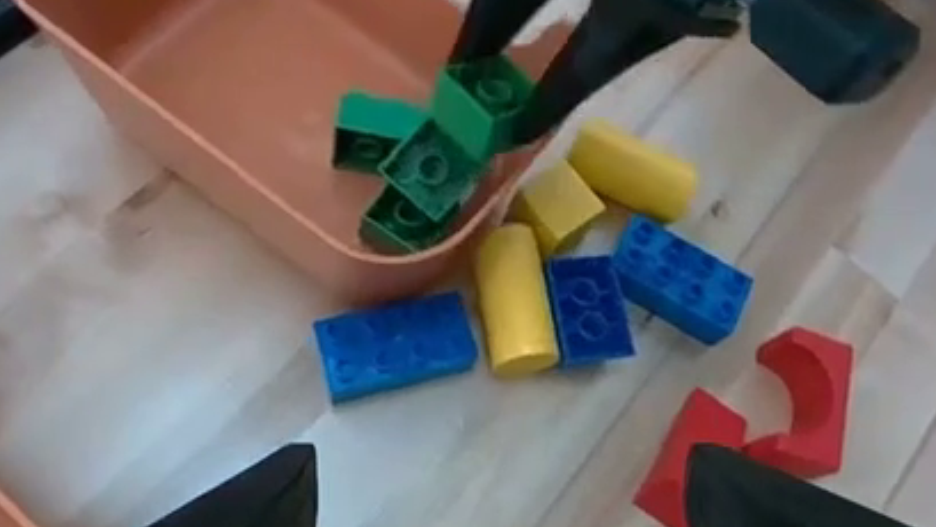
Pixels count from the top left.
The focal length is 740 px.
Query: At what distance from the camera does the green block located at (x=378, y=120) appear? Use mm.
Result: That's 326 mm.
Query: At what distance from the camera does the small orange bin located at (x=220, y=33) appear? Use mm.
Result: That's 364 mm.
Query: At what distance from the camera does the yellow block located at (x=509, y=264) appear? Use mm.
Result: That's 319 mm.
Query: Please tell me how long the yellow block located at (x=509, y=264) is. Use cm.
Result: Looks like 6.5 cm.
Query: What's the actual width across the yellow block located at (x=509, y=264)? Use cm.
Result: Maybe 2.7 cm.
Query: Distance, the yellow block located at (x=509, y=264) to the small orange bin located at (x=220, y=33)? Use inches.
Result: I get 7.4 in.
